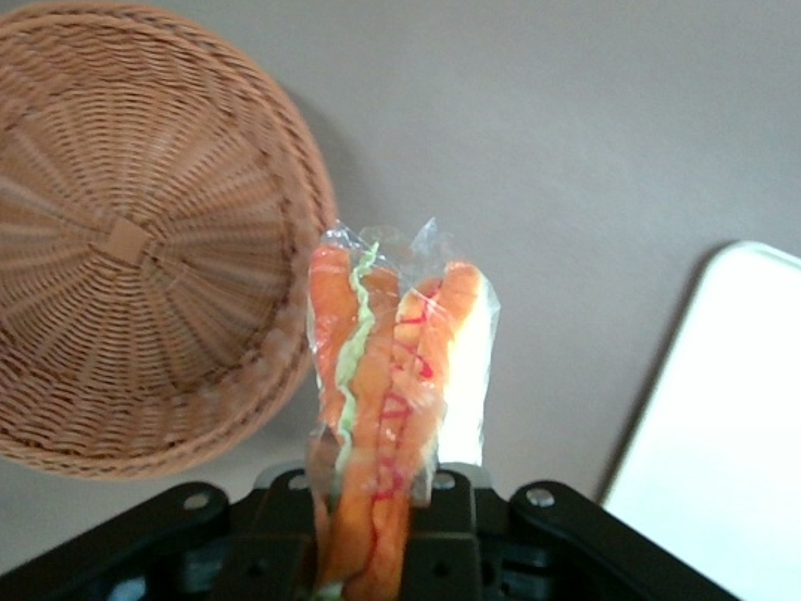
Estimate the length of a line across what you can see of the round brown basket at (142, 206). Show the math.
True size ≈ 28.6 cm
Edge pixels: (140, 6), (140, 476)
Apparent size = 476 - 6 = 470 px
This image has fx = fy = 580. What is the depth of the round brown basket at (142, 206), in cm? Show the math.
Depth = focal length · true size / apparent size = 580 · 28.6 / 470 = 35.3 cm
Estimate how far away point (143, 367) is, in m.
0.396
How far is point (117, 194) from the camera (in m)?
0.380
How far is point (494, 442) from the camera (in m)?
0.423
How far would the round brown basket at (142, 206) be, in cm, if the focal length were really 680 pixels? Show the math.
Depth = focal length · true size / apparent size = 680 · 28.6 / 470 = 41.4 cm
